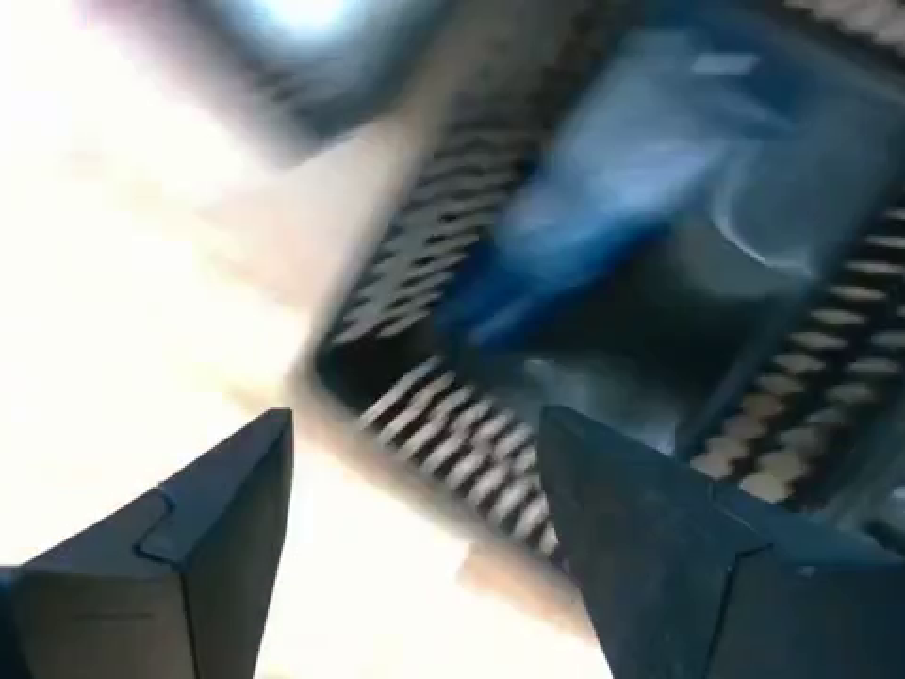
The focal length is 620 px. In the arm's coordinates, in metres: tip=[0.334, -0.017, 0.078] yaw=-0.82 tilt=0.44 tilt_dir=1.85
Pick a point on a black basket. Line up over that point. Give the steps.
Black basket: pixel (832, 361)
Spot straight below the gripper: (515, 356)
Error right in the image ≈ 0.078 m
Error up in the image ≈ 0.006 m
Image right, in the arm's axes = (cos(yaw), sin(yaw)) = (cos(-0.82), sin(-0.82)) = (0.682, -0.731)
Image up, in the arm's axes = (-sin(yaw), cos(yaw)) = (0.731, 0.682)
Move = error right * image right + error up * image up = 0.078 * (0.682, -0.731) + 0.006 * (0.731, 0.682) = (0.058, -0.053) m
Target = tip + move = (0.334, -0.017) + (0.058, -0.053) = (0.392, -0.070) m
Length of the move = sqrt(0.058^2 + (-0.053)^2) = 0.079 m
Already lined up (within 0.02 m)? 0.079 >= 0.02, so no
